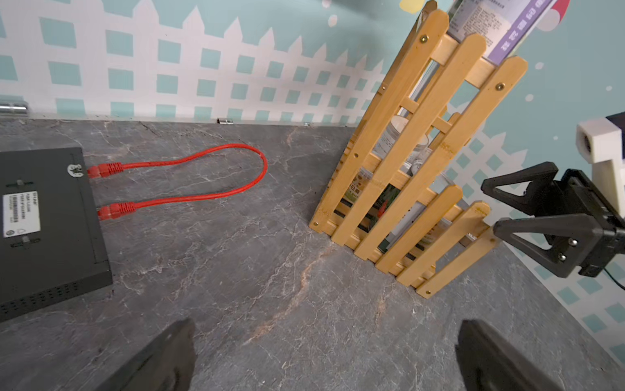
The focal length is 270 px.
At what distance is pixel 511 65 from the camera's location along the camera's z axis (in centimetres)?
23.3

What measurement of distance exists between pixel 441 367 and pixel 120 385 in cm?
38.0

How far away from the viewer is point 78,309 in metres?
0.249

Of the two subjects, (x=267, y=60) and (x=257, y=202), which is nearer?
(x=257, y=202)

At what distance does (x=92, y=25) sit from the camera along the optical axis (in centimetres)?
34.6

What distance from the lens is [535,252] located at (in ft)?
0.918

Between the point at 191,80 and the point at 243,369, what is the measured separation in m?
0.405

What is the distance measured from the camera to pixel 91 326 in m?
0.245

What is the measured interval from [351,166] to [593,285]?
0.630 meters

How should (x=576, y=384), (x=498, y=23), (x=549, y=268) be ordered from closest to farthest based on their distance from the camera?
(x=498, y=23) → (x=549, y=268) → (x=576, y=384)

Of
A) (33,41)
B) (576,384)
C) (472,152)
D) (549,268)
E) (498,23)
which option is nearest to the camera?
(498,23)

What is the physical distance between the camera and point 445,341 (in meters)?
0.375

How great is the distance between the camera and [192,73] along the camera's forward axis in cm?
44.9

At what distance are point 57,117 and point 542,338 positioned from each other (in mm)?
815

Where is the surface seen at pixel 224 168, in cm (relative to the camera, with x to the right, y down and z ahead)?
(-13.3, -4.0, 42.4)

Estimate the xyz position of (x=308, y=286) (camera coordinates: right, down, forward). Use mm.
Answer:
(-4, 105, 349)

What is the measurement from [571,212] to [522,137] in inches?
16.89

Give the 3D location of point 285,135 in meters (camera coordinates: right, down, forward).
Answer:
(-0.052, -0.115, 0.551)

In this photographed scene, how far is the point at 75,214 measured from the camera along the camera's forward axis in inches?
10.71

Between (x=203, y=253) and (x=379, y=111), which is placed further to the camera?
(x=203, y=253)

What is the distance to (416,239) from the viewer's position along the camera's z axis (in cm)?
35.5

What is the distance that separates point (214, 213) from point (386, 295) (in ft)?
0.840

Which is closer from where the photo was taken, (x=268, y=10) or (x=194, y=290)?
(x=194, y=290)
